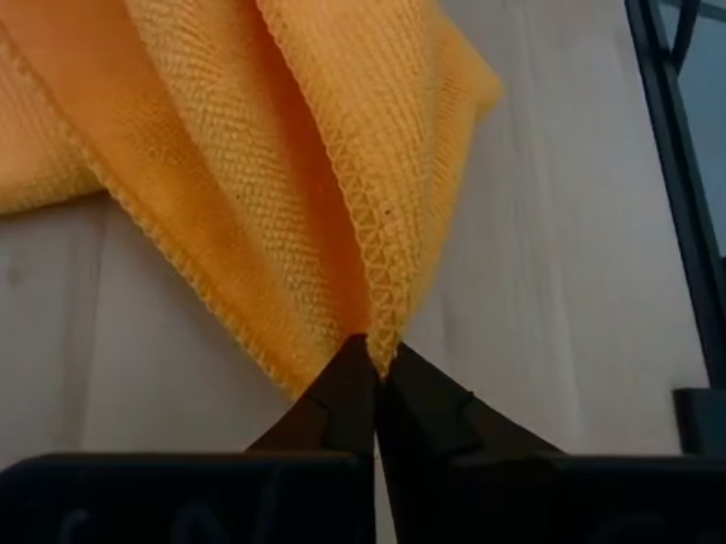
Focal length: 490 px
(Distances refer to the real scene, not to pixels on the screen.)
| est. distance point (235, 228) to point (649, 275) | 144 mm. |
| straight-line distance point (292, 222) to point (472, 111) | 75 mm. |
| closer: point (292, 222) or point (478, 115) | Point (292, 222). |
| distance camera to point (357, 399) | 72 mm. |
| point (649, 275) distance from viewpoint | 174 mm. |
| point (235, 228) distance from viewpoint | 107 mm. |
